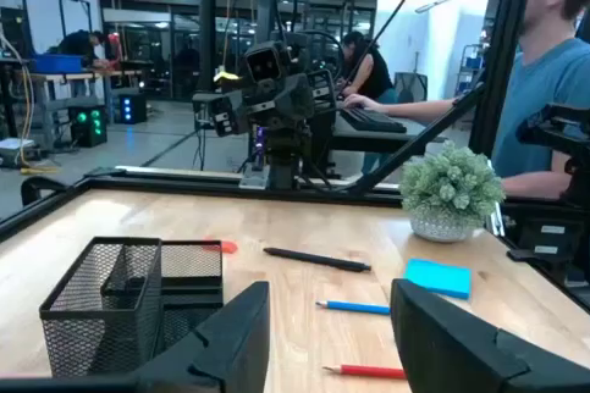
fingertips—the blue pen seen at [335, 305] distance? 32.6 centimeters, roughly.
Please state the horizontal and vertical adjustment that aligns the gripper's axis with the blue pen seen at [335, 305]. Move the gripper 3.3 centimeters right and 17.3 centimeters down.
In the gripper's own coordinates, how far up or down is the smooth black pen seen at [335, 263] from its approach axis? Move the gripper 16.8 centimeters down.
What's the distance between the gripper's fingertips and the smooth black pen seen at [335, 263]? 40.8 centimeters.
